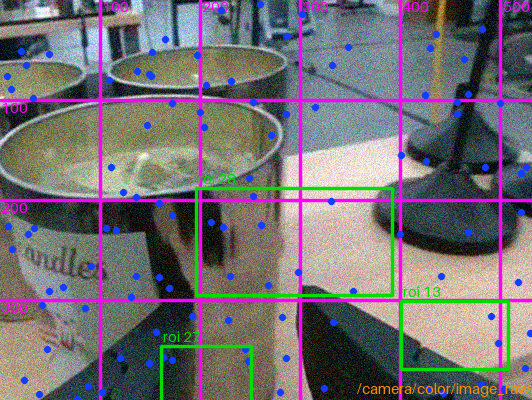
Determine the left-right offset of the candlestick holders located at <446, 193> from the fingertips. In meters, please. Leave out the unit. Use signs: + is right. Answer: 0.12
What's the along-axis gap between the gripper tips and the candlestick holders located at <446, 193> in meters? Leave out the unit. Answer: 0.14
